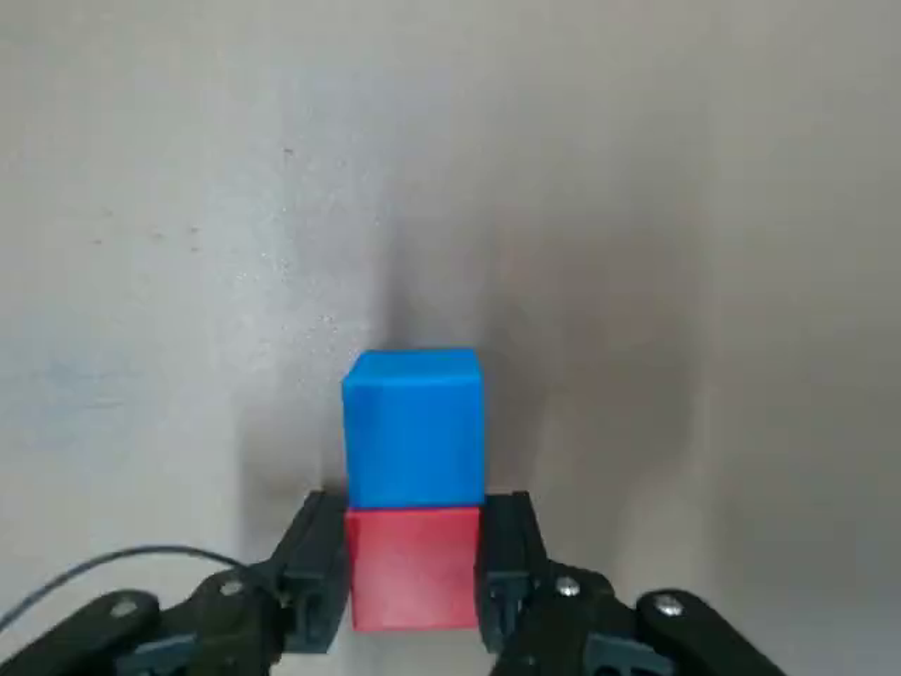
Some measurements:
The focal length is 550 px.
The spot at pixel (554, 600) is 8 centimetres above the table.
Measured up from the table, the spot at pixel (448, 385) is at 4 centimetres.
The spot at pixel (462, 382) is 4 centimetres above the table.
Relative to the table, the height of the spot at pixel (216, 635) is 9 centimetres.
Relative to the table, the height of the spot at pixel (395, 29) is 0 centimetres.
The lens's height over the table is 17 centimetres.
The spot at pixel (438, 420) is 4 centimetres above the table.
